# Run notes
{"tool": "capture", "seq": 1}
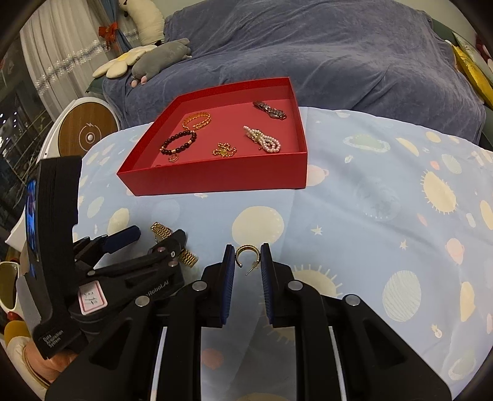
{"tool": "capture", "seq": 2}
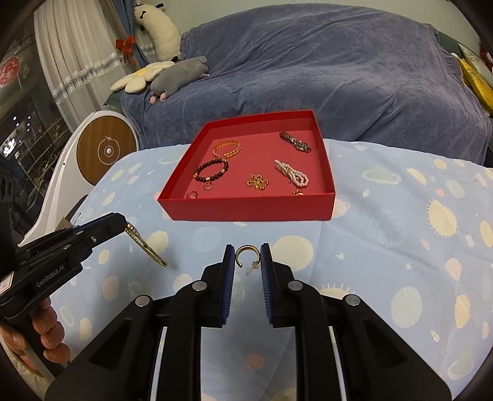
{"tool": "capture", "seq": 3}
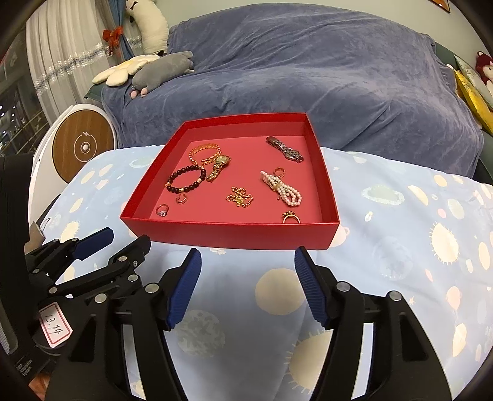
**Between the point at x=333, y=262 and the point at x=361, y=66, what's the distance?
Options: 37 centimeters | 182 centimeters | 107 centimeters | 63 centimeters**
107 centimeters

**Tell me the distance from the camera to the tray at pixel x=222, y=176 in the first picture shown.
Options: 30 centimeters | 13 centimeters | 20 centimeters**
20 centimeters

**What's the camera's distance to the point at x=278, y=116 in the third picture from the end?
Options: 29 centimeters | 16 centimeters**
29 centimeters

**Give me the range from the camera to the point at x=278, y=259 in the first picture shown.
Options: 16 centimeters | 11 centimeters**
16 centimeters

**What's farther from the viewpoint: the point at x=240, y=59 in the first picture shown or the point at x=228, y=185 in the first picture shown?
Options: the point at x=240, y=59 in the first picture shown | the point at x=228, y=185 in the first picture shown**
the point at x=240, y=59 in the first picture shown

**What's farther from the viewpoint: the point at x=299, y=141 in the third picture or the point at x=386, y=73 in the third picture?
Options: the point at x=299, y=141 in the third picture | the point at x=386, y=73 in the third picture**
the point at x=386, y=73 in the third picture

